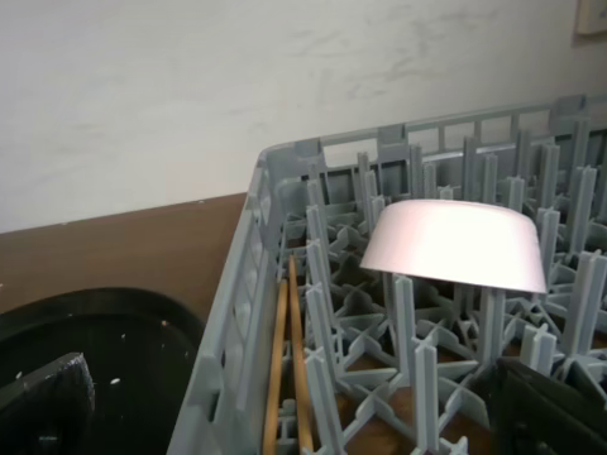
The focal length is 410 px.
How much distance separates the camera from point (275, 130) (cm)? Approx. 59.8 centimeters.
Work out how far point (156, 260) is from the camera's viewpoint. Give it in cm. Approx. 50.6 centimeters.
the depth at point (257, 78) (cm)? Approx. 56.3 centimeters.
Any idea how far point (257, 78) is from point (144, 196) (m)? Approx. 0.257 meters.
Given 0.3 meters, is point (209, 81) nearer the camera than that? No.
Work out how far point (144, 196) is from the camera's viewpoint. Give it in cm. Approx. 64.2 centimeters.
